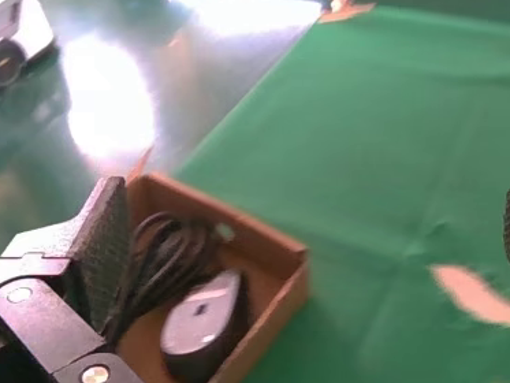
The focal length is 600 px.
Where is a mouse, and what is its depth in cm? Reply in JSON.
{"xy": [205, 326], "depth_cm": 45.8}
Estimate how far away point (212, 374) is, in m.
0.448
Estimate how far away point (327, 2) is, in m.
2.392
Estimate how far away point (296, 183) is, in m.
0.585
